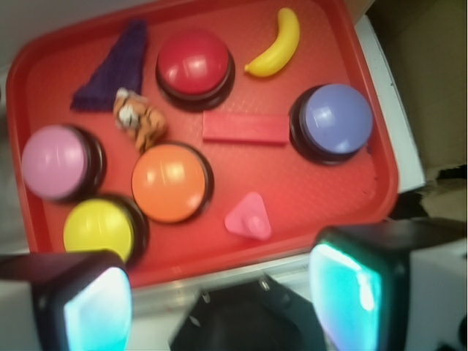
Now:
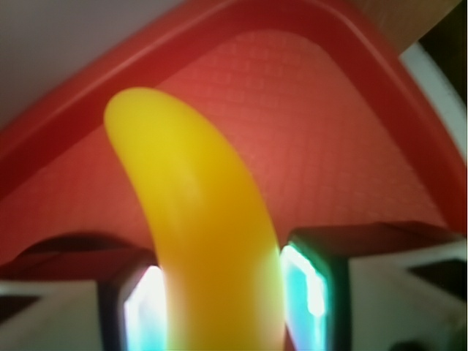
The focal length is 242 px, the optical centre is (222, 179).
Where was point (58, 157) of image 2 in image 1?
[211, 12]
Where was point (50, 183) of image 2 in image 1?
[204, 20]
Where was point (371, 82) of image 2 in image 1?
[337, 29]
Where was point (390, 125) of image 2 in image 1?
[339, 48]
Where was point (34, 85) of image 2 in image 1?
out of view
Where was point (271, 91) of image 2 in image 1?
[298, 20]
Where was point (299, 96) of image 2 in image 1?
[308, 25]
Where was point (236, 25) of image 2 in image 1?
out of view
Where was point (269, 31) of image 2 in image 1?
out of view
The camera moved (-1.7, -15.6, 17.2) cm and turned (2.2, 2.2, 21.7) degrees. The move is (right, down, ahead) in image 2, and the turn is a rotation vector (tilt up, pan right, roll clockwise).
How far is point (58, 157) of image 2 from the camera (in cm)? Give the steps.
Same point in image 1: (211, 12)
Lens distortion: too large to triangulate
Depth: about 10.9 cm
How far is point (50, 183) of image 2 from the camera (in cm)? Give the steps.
Same point in image 1: (204, 20)
Lens distortion: too large to triangulate
Depth: about 10.7 cm
